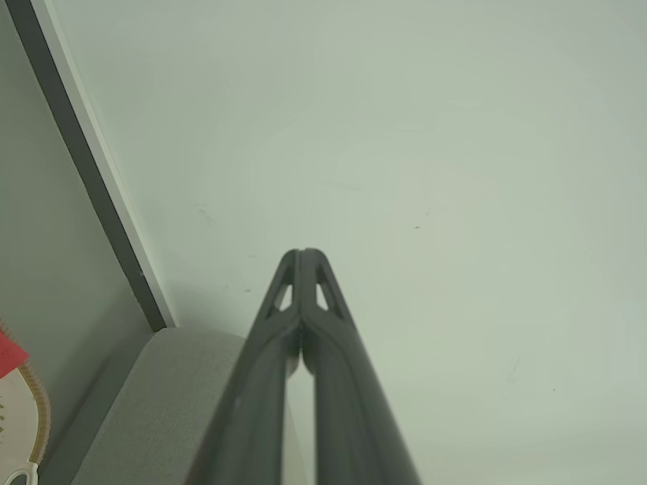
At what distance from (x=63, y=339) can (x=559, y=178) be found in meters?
0.818

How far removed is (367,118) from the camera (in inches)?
22.82

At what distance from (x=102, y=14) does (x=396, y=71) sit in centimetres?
41.4

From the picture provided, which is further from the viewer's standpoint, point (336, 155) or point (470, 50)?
point (336, 155)

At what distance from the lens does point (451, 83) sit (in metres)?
0.539

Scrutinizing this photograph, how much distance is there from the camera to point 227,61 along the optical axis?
0.535 m

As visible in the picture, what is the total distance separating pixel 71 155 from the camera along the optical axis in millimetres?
631

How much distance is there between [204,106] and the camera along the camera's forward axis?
0.567 metres

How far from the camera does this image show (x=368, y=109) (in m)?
0.574

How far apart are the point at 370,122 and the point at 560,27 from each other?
263mm

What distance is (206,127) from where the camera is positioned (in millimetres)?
583

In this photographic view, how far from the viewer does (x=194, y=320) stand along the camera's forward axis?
30.78 inches

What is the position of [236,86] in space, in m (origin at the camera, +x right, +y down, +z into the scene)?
(-0.127, -0.229, 0.553)

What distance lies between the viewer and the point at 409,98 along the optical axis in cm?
55.9

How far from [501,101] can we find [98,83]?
0.579 m

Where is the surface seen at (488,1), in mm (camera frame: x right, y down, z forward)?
(209, -308, 493)

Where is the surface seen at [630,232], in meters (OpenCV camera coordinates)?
(0.459, -0.015, 0.586)

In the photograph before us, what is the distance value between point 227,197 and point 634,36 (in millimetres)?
608

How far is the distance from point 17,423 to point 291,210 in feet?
1.527

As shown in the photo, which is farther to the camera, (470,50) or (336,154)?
(336,154)
